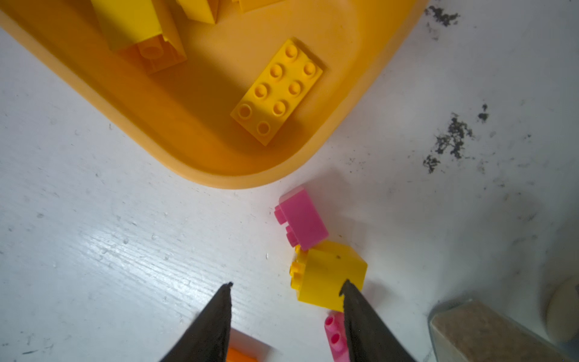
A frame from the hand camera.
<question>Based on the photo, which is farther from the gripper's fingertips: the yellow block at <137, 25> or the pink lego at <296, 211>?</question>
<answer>yellow block</answer>
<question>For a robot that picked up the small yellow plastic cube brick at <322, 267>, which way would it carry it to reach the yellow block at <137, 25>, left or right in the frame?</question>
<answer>left</answer>
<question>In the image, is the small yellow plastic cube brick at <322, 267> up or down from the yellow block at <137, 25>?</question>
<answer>down</answer>
